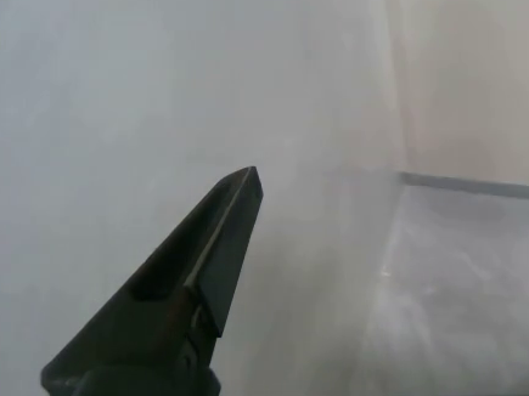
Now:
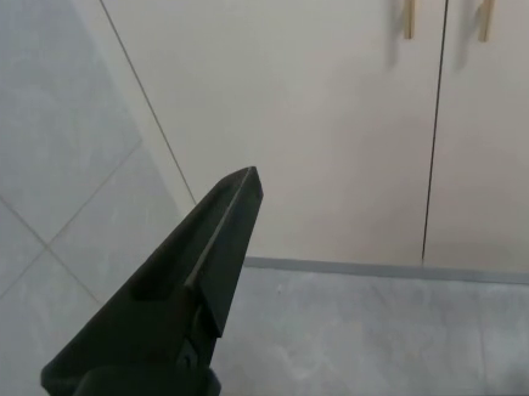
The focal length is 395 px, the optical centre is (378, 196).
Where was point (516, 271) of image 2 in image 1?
out of view
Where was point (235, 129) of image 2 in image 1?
[464, 68]
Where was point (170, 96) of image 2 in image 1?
[418, 40]
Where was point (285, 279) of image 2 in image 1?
[458, 201]
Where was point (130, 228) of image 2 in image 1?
[371, 148]
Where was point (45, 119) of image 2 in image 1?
[347, 59]
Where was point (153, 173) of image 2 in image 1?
[383, 104]
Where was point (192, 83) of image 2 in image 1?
[441, 29]
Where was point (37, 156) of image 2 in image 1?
[343, 87]
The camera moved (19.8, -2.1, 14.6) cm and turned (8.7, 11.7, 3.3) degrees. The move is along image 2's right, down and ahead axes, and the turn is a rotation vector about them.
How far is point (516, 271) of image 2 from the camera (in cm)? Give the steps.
Match in image 1: out of view, so can't triangulate
Estimated depth ≈ 72.2 cm
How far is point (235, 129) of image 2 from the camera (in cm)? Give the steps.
Match in image 1: (464, 68)
Lens distortion: small
Without the rotation = (464, 68) rotated by (-8.7, -11.7, -3.3) degrees = (375, 132)
Parallax in x = 375 − 235 = 140 px
Pixels from centre = 375 − 378 = -3 px
Depth = (focal length × move right − pixels from centre × move ahead) / parallax = (395 × 19.8 − (-3) × 14.6) / 140 = (7821 − (-43.8)) / 140 = 7864.8 / 140 = 56.2 cm
